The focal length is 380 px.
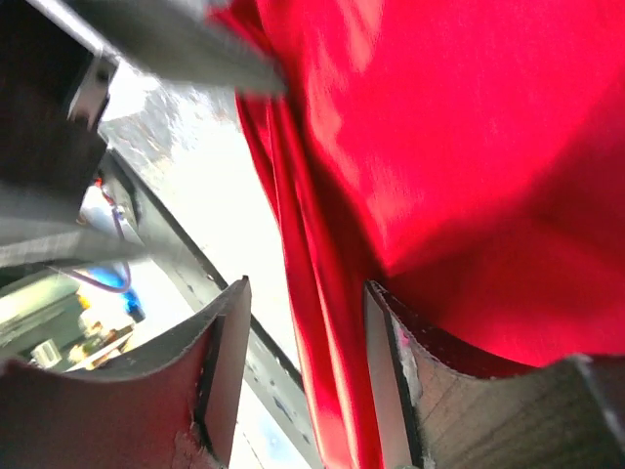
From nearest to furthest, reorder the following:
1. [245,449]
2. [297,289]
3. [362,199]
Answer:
[362,199] → [297,289] → [245,449]

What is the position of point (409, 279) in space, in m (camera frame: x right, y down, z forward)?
(0.033, 0.015, 0.128)

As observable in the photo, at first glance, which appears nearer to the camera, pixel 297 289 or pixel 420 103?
pixel 420 103

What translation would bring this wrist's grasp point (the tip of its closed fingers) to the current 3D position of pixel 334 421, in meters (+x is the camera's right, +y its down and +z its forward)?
(0.012, 0.062, 0.020)

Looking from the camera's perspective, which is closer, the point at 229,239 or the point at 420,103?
the point at 420,103

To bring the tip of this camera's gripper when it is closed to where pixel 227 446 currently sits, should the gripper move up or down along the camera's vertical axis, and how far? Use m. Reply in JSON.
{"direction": "down", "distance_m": 0.037}

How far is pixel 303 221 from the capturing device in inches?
5.57

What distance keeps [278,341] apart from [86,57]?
0.672 feet

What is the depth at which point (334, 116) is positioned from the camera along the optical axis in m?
0.119

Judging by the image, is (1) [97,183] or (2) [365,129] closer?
(2) [365,129]

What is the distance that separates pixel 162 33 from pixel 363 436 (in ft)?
0.535

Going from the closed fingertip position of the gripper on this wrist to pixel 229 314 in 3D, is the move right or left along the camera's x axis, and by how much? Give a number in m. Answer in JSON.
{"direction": "left", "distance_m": 0.021}

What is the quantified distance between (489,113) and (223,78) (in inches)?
3.59

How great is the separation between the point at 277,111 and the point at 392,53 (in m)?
0.049

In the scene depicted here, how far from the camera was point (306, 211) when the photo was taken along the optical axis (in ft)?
0.450

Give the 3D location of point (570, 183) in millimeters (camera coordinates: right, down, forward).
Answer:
(58, -12, 84)

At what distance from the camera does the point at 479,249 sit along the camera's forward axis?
0.350 feet

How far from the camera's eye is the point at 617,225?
0.082 metres

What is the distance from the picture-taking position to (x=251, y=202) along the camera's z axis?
8.14 inches

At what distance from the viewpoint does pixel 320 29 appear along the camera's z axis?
4.39 inches

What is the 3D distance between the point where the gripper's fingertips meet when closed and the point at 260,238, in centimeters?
7.8

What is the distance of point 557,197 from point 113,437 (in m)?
0.098

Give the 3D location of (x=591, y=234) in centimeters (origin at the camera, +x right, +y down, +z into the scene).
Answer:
(6.4, 0.0, 8.6)

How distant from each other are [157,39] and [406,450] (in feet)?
0.458

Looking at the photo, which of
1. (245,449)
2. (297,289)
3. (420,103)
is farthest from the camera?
(245,449)

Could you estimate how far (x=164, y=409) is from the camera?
2.38 inches

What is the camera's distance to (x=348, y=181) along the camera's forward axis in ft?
0.416
